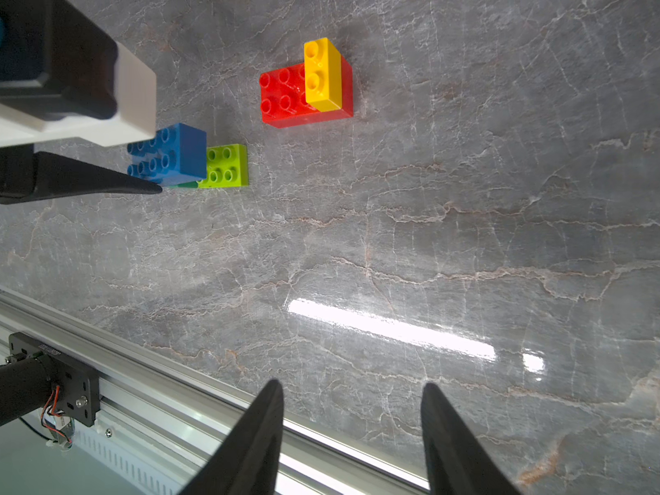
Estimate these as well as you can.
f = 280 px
[INFO] which nearer the surface at 576,473 or the surface at 28,275: The surface at 576,473
[INFO] depth to the surface at 307,74: 16.3 centimeters
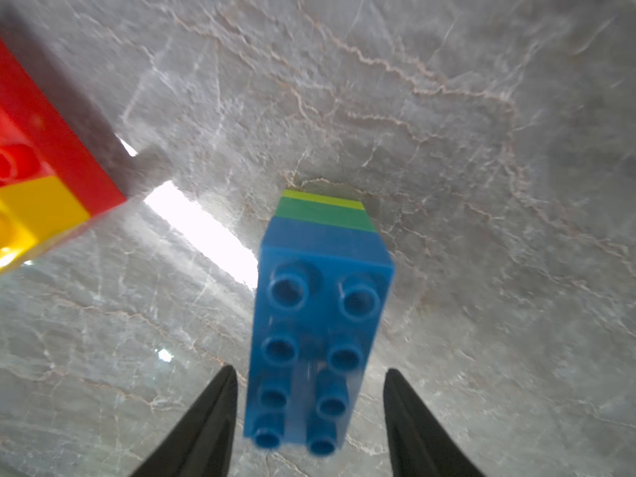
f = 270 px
[INFO] which nearer the surface at 227,82 or the surface at 404,289: The surface at 227,82
[INFO] depth to the surface at 322,462: 16.4 centimeters
